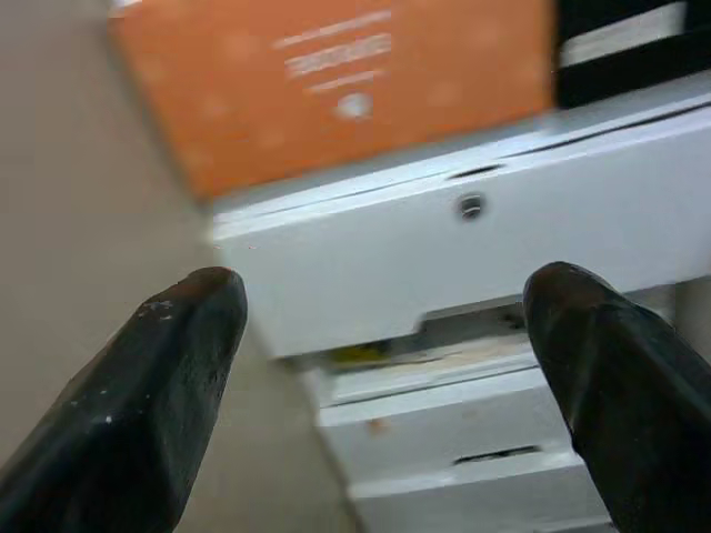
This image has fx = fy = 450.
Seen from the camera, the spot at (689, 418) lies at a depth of 56 millimeters.
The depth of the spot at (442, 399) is 503 millimeters.
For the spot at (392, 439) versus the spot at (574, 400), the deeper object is the spot at (392, 439).
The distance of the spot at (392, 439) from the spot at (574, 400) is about 492 millimeters.
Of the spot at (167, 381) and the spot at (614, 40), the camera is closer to the spot at (167, 381).
